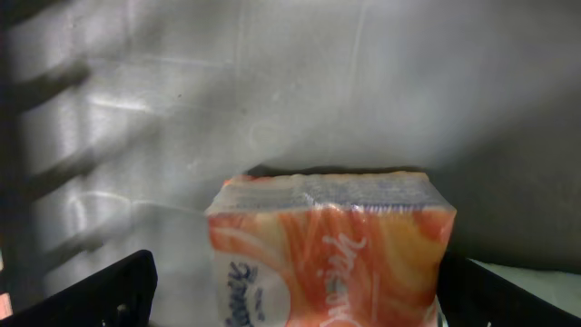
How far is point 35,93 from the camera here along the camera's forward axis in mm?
108

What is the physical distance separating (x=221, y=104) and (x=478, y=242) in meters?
0.109

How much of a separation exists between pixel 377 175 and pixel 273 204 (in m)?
0.041

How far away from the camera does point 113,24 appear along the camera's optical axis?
100 mm

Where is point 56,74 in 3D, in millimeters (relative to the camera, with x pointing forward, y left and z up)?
(107, 86, 32)

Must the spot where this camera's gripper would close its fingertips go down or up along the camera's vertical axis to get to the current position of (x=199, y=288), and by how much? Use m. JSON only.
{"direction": "down", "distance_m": 0.022}

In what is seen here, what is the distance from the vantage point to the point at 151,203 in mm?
120

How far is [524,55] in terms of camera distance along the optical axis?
92 millimetres

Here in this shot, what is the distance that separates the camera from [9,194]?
4.48 inches

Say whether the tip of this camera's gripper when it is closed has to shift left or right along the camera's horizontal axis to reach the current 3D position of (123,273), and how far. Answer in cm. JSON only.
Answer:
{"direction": "left", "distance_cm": 4.5}

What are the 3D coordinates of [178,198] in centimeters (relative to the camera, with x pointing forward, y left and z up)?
(11.9, 4.6, -1.4)

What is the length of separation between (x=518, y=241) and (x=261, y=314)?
9.7 cm

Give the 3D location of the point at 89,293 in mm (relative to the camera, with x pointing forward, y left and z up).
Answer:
(68, 48, -31)

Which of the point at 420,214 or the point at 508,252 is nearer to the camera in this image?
the point at 420,214

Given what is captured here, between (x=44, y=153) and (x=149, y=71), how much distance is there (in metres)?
0.056

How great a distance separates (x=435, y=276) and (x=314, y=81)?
0.234 feet

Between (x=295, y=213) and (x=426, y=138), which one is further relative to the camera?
(x=426, y=138)

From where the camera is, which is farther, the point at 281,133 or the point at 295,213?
the point at 281,133

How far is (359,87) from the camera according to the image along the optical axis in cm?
10.0

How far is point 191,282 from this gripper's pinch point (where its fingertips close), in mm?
59

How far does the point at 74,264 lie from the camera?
0.131 metres

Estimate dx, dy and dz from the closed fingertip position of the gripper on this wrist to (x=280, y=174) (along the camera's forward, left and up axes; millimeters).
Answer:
(16, 4, 29)

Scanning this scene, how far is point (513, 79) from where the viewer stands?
0.094 meters

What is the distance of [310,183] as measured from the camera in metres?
0.101

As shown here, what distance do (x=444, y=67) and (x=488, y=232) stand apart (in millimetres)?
63
